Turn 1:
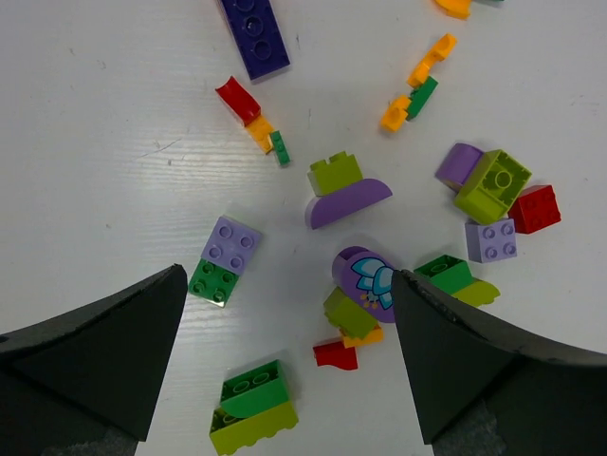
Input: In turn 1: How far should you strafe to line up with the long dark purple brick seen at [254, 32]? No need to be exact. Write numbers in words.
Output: three centimetres to the left
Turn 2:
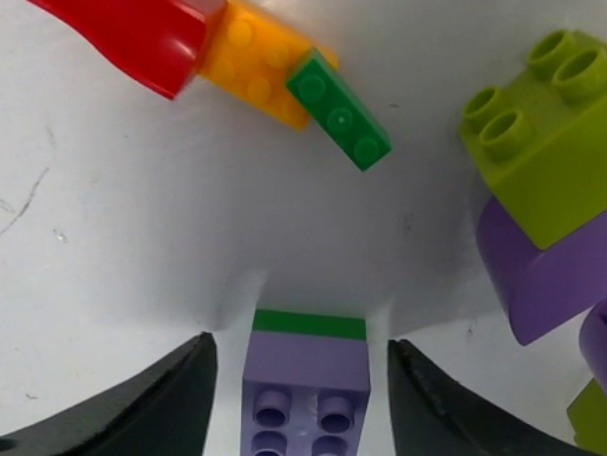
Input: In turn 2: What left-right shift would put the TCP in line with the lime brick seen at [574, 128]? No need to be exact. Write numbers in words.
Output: five centimetres to the right
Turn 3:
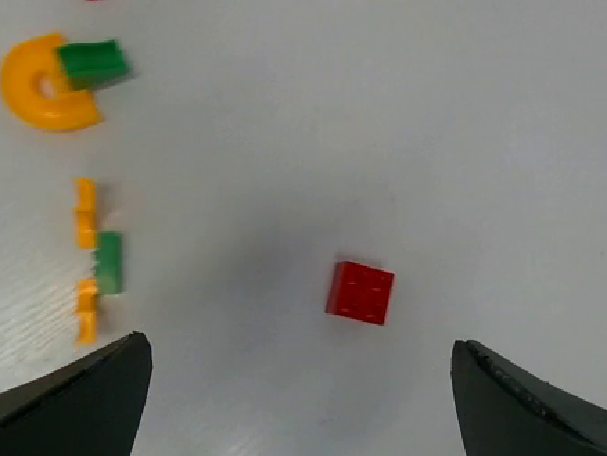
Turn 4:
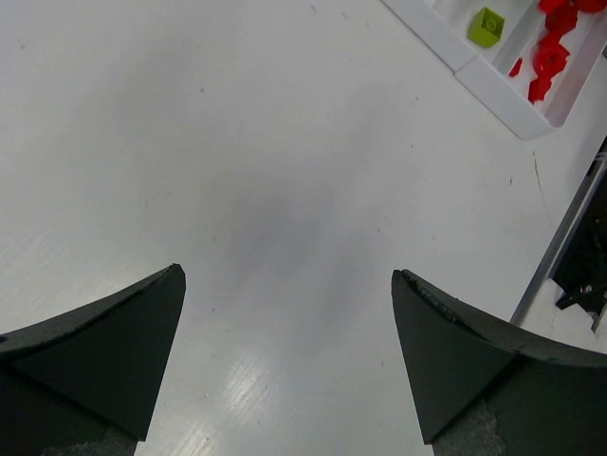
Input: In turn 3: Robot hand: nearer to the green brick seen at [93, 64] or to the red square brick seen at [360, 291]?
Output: the red square brick
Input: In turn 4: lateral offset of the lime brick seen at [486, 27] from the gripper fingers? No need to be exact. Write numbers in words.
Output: twenty-two centimetres to the right
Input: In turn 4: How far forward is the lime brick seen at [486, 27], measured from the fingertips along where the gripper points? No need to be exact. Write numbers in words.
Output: thirty-eight centimetres
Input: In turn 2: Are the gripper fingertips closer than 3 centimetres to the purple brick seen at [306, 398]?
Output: yes
